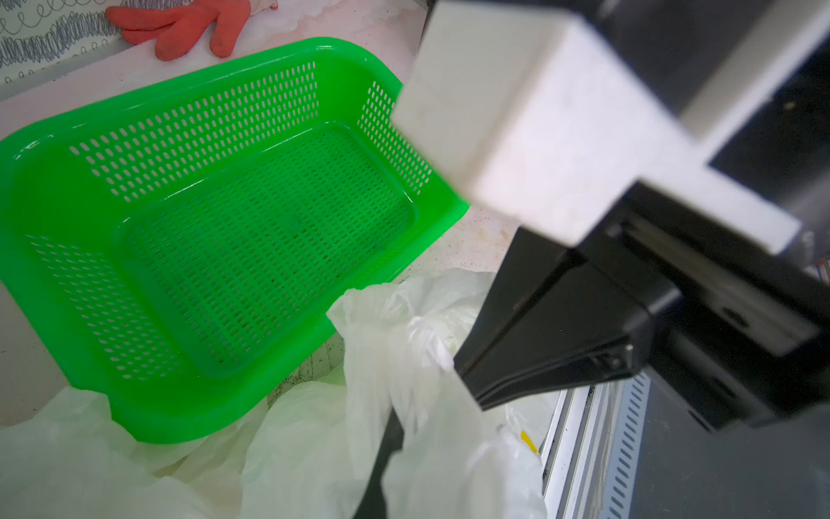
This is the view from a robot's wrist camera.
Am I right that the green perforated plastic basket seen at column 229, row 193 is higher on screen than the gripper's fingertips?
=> yes
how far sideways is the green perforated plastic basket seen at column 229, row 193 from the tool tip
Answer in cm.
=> 21.2 cm left
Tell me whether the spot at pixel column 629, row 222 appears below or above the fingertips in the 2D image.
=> above
